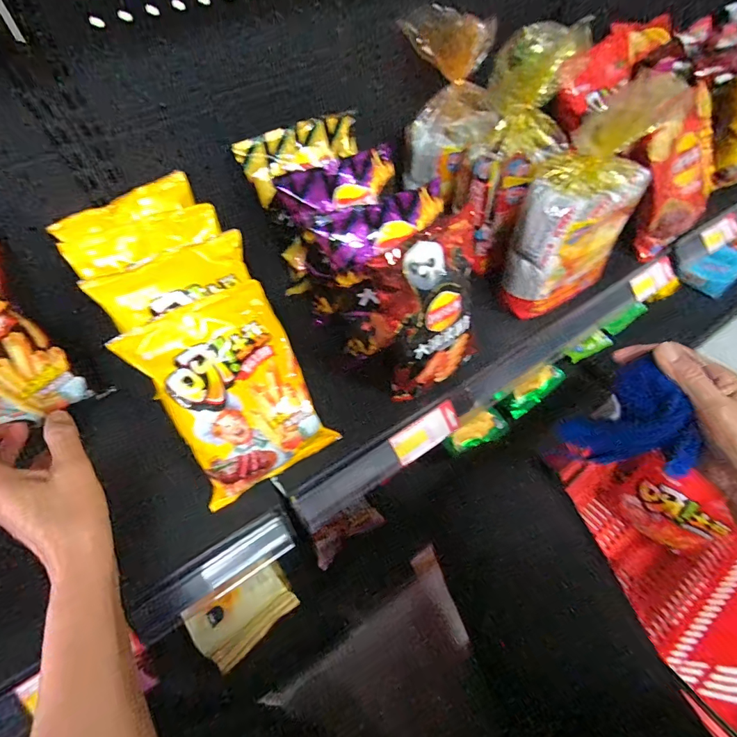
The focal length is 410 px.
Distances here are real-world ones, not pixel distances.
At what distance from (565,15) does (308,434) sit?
2.353 feet

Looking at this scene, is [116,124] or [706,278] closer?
[116,124]

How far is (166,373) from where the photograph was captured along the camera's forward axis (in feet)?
1.302

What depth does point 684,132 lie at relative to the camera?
1.761 ft

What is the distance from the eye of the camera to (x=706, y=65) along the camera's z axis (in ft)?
2.042

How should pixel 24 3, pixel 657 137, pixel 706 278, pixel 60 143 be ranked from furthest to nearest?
pixel 706 278
pixel 657 137
pixel 60 143
pixel 24 3

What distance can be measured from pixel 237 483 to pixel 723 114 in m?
0.877

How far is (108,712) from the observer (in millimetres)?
268

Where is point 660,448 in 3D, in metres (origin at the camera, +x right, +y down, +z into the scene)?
(0.260, 0.071, 0.365)

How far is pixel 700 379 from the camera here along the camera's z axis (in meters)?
0.322

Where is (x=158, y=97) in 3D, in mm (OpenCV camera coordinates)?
(-218, -281, 416)

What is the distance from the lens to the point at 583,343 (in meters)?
0.876

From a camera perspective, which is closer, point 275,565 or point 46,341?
point 46,341

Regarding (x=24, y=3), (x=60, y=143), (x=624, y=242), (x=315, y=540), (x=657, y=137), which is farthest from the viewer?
(x=315, y=540)

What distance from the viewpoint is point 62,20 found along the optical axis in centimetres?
34.2

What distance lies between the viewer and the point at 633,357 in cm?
35.6

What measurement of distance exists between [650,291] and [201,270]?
0.638 m

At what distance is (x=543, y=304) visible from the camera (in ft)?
1.844

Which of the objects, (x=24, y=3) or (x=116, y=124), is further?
(x=116, y=124)

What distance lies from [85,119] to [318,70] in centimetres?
25.8

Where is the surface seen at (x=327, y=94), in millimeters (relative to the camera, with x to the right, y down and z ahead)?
(-51, -341, 499)

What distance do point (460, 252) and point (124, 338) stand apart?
1.145ft

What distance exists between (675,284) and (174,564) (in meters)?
1.131
